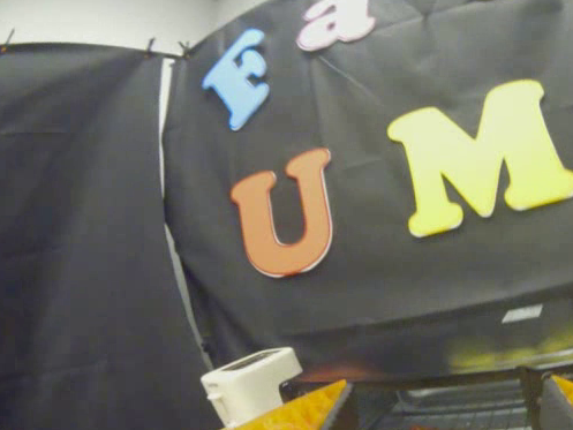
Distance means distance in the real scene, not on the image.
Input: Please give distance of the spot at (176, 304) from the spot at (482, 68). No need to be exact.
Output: ~98 centimetres
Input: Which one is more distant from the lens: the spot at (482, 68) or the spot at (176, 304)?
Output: the spot at (176, 304)
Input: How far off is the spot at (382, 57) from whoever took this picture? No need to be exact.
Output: ~84 centimetres
